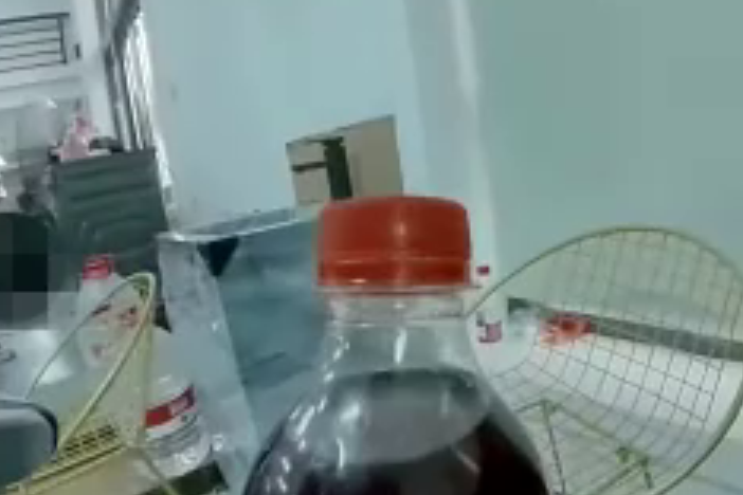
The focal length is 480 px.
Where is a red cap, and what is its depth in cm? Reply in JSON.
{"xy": [373, 239], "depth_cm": 9.3}
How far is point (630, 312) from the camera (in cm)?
102.8
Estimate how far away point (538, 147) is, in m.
1.086
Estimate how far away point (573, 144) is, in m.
1.014
